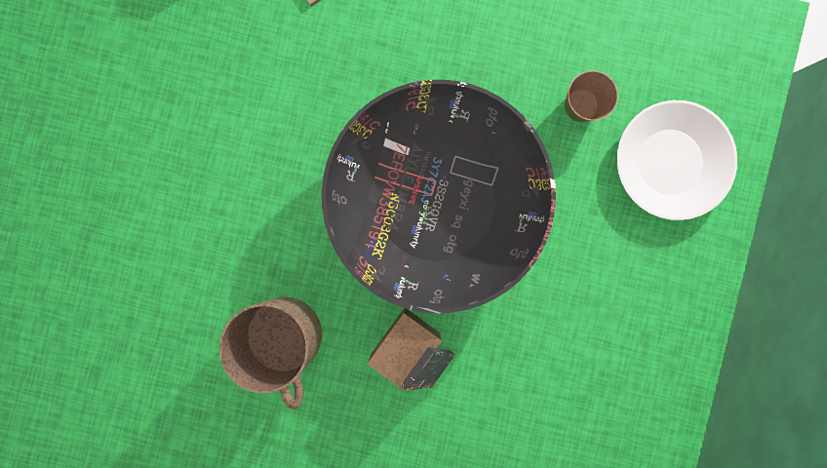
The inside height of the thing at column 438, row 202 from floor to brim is 0.072 metres.
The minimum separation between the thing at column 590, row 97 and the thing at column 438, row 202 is 0.063 metres.
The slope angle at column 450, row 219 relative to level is 0°.
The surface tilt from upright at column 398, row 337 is 90°.
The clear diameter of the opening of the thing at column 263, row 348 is 0.088 metres.
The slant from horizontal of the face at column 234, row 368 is 90°.
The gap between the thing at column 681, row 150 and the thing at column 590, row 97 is 0.032 metres.
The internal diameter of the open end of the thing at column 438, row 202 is 0.244 metres.
